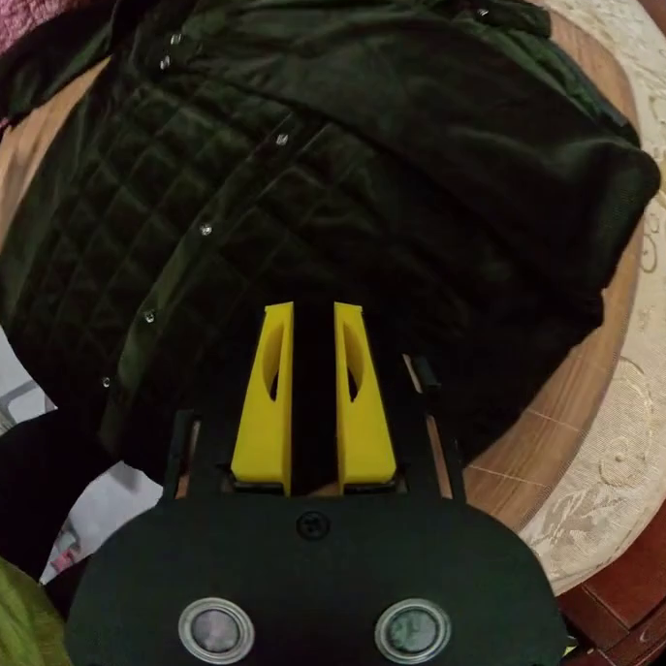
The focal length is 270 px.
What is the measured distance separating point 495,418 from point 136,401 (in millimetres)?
308

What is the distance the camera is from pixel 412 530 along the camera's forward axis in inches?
1.77

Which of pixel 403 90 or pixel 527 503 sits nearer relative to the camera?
pixel 403 90

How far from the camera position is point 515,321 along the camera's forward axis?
0.175 metres

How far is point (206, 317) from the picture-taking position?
0.613 feet

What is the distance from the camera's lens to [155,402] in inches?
7.88

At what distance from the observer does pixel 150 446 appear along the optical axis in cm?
20.8

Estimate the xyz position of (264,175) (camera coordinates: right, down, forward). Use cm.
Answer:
(-4.9, -11.3, 17.0)

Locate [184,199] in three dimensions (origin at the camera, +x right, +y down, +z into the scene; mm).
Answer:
(-115, -103, 174)

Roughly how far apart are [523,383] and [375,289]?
0.141 meters

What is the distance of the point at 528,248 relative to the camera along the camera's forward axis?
16.1cm

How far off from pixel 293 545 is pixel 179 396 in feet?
0.641

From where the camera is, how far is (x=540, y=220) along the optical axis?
0.506 ft

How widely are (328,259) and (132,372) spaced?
195mm

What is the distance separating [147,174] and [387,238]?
0.680ft

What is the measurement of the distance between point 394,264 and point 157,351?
0.644 feet

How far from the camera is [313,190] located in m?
0.171

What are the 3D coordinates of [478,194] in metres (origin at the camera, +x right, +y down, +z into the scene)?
(0.106, -0.098, 0.163)

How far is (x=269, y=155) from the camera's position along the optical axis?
167 millimetres
